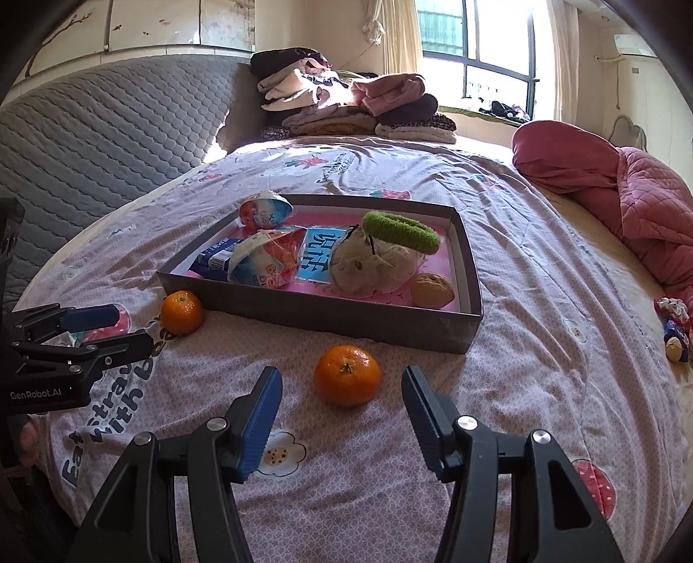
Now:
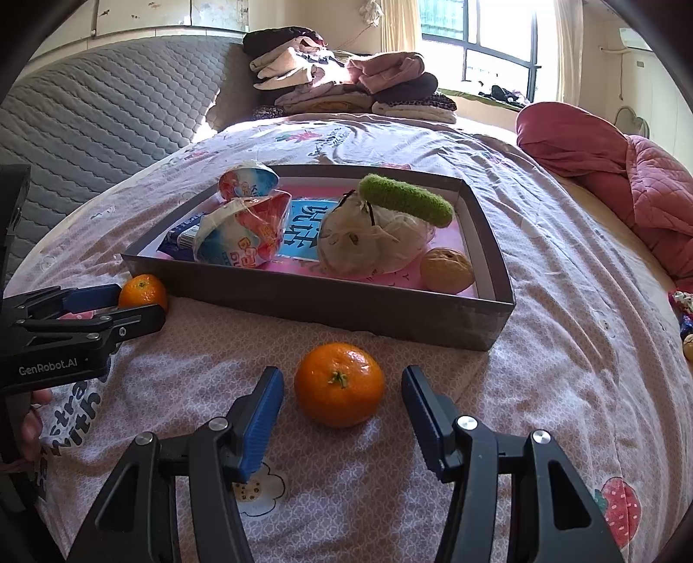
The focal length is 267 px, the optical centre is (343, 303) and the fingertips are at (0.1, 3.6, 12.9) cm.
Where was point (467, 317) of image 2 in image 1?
[445, 327]
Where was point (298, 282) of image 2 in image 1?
[314, 300]
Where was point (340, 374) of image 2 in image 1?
[348, 365]
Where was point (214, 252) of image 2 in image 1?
[245, 275]
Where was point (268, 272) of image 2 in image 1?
[289, 292]
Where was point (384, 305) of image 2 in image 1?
[381, 318]
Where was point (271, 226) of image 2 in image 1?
[292, 255]
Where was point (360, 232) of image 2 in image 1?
[363, 260]
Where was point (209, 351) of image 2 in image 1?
[245, 353]
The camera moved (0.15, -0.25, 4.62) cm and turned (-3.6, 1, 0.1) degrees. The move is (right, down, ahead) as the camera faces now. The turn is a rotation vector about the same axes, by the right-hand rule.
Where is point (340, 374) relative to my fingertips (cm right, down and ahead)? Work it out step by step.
In image 1: (348, 365)
Lens distortion: small
Without the rotation = (348, 365) rotated by (3.6, -1, -0.1) degrees = (343, 348)
Parallax in y = 348 − 374 = -26 px
Pixels from centre = 348 − 303 = 45 px
Depth = (focal length × move down − pixels from centre × move ahead) / parallax = (267 × (-0.25) − 45 × 4.62) / (-26) = (-66.75 − 207.9) / (-26) = -274.65 / (-26) = 10.6 cm
Right of the camera = (x − centre x) × depth / focal length = (340 − 343) × 10.6 / 267 = -0.1 cm
Down from the camera = (y − centre y) × depth / focal length = (374 − 303) × 10.6 / 267 = 2.8 cm
From the fingertips = (right, down, depth) − fingertips = (-0.1, 2.8, 10.6) − (0.1, 3.6, 12.9) = (-0.2, -0.8, -2.3) cm
If I closed now, would that point be between the fingertips? maybe
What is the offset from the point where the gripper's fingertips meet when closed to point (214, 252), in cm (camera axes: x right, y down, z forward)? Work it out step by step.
In image 1: (245, 275)
Lens distortion: too large to triangulate
Depth ≈ 16.0 cm
Right of the camera ≈ -8.6 cm
Down from the camera ≈ -3.4 cm
From the fingertips = (right, down, depth) − fingertips = (-8.6, -3.4, 16.0) − (0.1, 3.6, 12.9) = (-8.7, -7.0, 3.1) cm
If I closed now, would that point be between the fingertips? no
